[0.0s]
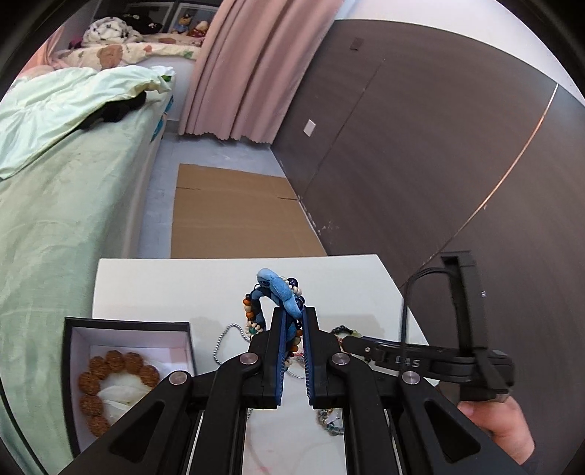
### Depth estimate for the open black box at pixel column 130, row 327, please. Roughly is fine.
Roughly 5 inches

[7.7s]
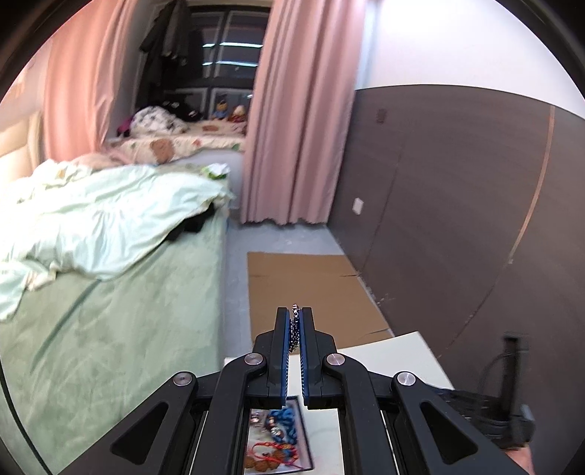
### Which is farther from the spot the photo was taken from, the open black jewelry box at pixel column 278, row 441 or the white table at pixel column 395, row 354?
The white table

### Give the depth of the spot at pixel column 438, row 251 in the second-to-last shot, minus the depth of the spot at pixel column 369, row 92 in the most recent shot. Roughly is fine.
-26 inches

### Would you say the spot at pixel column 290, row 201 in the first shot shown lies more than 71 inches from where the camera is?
No

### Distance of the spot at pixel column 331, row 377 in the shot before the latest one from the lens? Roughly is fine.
Roughly 3 inches

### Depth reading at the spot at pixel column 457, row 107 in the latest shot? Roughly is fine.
Roughly 25 inches

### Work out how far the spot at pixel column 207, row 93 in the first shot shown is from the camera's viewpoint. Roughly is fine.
Roughly 44 inches

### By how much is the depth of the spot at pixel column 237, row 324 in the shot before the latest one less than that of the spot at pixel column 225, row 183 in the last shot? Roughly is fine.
38 inches

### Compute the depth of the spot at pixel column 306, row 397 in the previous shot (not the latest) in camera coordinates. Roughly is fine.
Roughly 7 inches

